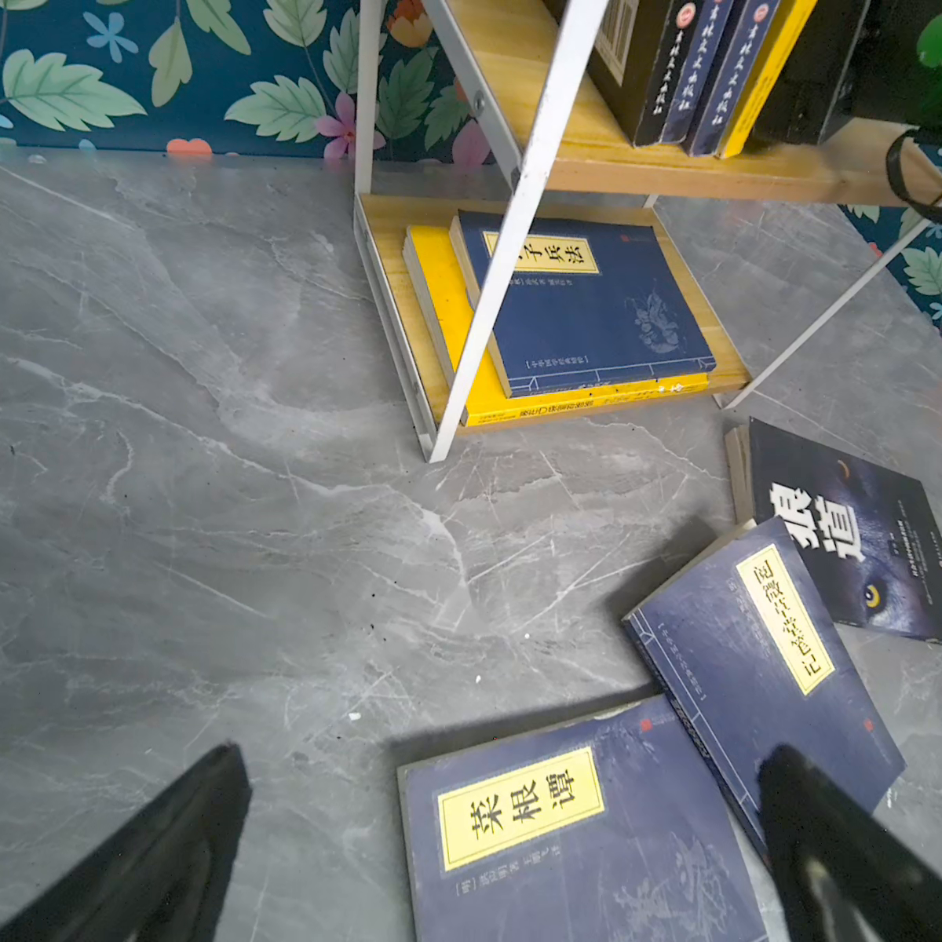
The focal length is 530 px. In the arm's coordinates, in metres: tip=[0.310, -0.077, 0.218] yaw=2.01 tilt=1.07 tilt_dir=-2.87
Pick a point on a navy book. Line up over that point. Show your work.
Navy book: at (571, 835)
Going straight down, the gripper lands at: (387, 813)
Offset right in the picture ≈ 0.093 m
Offset up in the picture ≈ -0.008 m
Picture right, in the arm's axes = (cos(yaw), sin(yaw)) = (cos(2.01), sin(2.01)) = (-0.425, 0.905)
Picture up, in the arm's axes = (-sin(yaw), cos(yaw)) = (-0.905, -0.425)
Move = offset right · picture right + offset up · picture up = 0.093 · (-0.425, 0.905) + (-0.008) · (-0.905, -0.425) = (-0.032, 0.088) m
New position = tip + move = (0.310, -0.077) + (-0.032, 0.088) = (0.278, 0.011) m
Length of the move = √((-0.032)² + 0.088²) = 0.094 m
Lined up before the move (within 0.02 m)? 0.094 ≥ 0.02, so no
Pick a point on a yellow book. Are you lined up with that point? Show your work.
Yellow book: at (429, 246)
Going straight down, the gripper lands at: (387, 813)
Offset right in the picture ≈ -0.019 m (measured parallel to the ground, though from here the point appears right of the landing spot)
Offset up in the picture ≈ 0.312 m
Picture right, in the arm's axes = (cos(yaw), sin(yaw)) = (cos(2.01), sin(2.01)) = (-0.425, 0.905)
Picture up, in the arm's axes = (-sin(yaw), cos(yaw)) = (-0.905, -0.425)
Move = offset right · picture right + offset up · picture up = -0.019 · (-0.425, 0.905) + 0.312 · (-0.905, -0.425) = (-0.274, -0.150) m
New position = tip + move = (0.310, -0.077) + (-0.274, -0.150) = (0.036, -0.227) m
Length of the move = √((-0.274)² + (-0.150)²) = 0.312 m
Lined up (within 0.02 m)? 0.312 ≥ 0.02, so no
